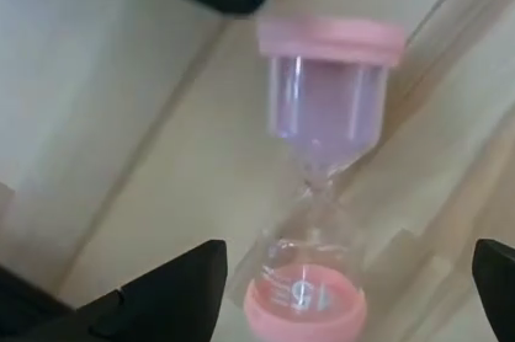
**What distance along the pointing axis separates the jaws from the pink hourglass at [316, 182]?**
About 4.6 cm

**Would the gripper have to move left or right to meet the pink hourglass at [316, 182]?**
Left

